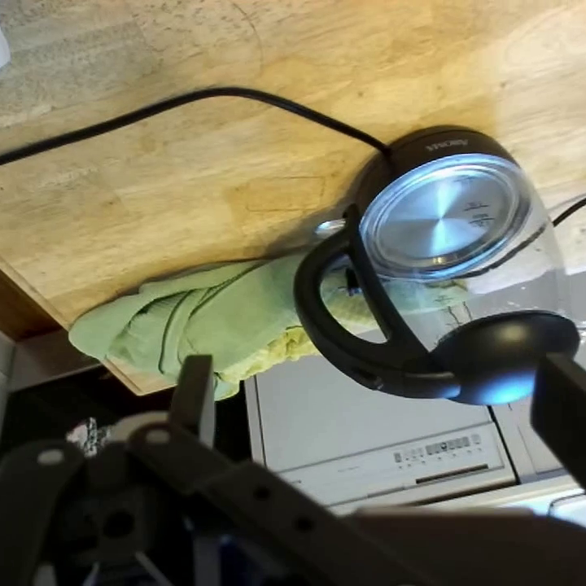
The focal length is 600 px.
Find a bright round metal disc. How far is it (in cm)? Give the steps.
Location: (443, 215)
Edges: (368, 254), (531, 184)
Size in the image = √((531 - 368)² + (254 - 184)²) = 177 px
Actual size ≈ 14.7 cm
Depth = focal length × actual size / size in the image = 600 × 14.7 / 177 = 49.8 cm
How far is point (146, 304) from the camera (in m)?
0.619
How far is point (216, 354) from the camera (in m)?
0.609
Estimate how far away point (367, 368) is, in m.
0.472
